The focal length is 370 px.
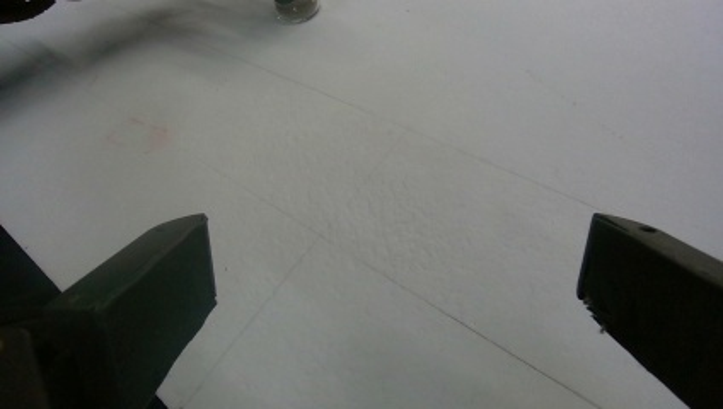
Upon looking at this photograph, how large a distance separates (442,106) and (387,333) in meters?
0.154

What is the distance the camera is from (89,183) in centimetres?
25.4

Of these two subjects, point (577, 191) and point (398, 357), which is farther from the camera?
point (577, 191)

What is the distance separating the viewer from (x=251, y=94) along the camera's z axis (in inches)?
11.11

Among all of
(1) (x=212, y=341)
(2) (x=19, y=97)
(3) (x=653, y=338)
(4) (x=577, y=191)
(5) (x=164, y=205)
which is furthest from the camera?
(2) (x=19, y=97)

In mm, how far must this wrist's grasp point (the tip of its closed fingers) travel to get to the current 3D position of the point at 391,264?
89

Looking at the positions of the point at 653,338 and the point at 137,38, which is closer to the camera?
the point at 653,338

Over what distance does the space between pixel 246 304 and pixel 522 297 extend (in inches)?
5.52

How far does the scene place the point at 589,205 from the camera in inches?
7.93

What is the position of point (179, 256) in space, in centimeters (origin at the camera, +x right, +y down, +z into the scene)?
(-3.7, 1.1, 7.5)

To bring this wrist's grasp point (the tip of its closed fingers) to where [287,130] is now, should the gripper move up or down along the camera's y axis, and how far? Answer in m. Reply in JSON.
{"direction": "up", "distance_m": 0.058}

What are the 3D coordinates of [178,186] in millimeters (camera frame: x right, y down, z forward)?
(-120, -11, 243)

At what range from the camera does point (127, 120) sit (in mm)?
284

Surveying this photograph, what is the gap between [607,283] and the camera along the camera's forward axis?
3.28 inches

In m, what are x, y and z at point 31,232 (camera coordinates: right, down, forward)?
(-0.212, 0.018, 0.237)

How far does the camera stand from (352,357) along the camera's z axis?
175 mm

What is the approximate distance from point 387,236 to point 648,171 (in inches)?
6.01

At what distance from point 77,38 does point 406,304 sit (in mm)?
400

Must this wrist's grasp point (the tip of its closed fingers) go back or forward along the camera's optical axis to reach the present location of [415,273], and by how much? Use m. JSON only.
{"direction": "forward", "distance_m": 0.080}

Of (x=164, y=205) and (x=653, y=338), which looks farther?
(x=164, y=205)

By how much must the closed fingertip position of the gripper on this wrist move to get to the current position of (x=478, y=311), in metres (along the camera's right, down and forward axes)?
(0.048, 0.045, 0.067)

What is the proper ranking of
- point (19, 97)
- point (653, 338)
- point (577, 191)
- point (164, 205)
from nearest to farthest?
1. point (653, 338)
2. point (577, 191)
3. point (164, 205)
4. point (19, 97)

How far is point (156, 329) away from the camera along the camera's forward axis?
67mm

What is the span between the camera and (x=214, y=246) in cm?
21.6

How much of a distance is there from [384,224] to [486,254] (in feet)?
0.187

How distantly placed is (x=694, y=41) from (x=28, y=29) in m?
0.582

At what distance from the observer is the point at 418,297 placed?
0.186m
